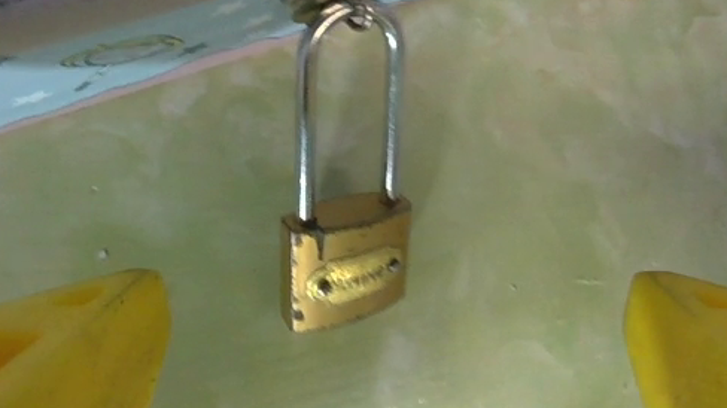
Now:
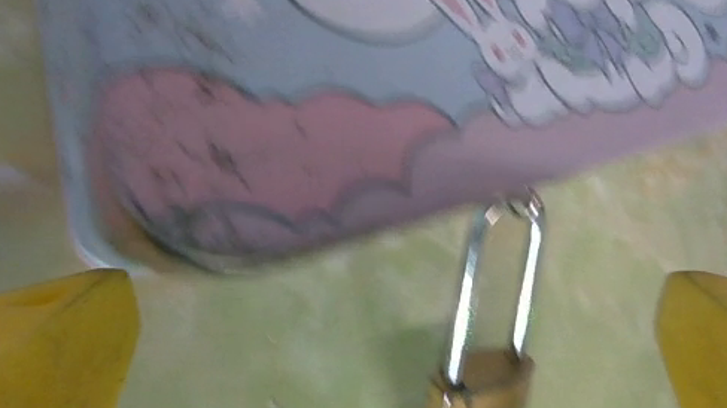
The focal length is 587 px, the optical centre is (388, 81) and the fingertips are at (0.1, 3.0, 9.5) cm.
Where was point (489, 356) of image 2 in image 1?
[363, 196]
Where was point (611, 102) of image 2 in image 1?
out of view
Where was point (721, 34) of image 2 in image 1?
out of view
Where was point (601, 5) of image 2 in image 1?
out of view
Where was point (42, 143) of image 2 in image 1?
out of view
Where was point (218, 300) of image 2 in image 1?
[24, 151]
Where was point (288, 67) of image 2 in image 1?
out of view
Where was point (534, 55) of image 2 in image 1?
out of view
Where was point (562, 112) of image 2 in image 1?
out of view
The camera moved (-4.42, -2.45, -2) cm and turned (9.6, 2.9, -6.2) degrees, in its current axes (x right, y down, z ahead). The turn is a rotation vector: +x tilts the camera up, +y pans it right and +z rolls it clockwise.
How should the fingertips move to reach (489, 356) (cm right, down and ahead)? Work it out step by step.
Match in image 1: (363, 196)
Lens distortion: small
With the camera's turn undone = (363, 196) rotated by (-9.6, -2.9, 6.2) degrees = (313, 298)
Shift in x = 313 - 489 = -176 px
Pixels from centre = 313 - 388 = -75 px
Depth = (focal length · move right - pixels from centre · move ahead) / shift = (587 · (-4.42) - (-75) · (-2)) / (-176) = (-2594.54 - 150) / (-176) = -2744.54 / (-176) = 15.6 cm
Right of the camera = (x - centre x) · depth / focal length = (489 - 388) · 15.6 / 587 = 2.7 cm
Down from the camera = (y - centre y) · depth / focal length = (356 - 81) · 15.6 / 587 = 7.3 cm
Offset = (right, down, depth) - fingertips = (2.7, 7.3, 15.6) - (0.1, 3.0, 9.5) = (2.6, 4.3, 6.1) cm
Would the fingertips close on that exact spot? no
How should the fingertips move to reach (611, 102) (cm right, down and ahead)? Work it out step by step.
Match in image 1: out of view, so can't triangulate
Estimated depth ≈ 11.1 cm
Right of the camera = (x - centre x) · depth / focal length = (611 - 388) · 11.1 / 587 = 4.2 cm
Down from the camera = (y - centre y) · depth / focal length = (102 - 81) · 11.1 / 587 = 0.4 cm
Offset = (right, down, depth) - fingertips = (4.2, 0.4, 11.1) - (0.1, 3.0, 9.5) = (4.1, -2.6, 1.6) cm
Would the fingertips close on that exact spot? no
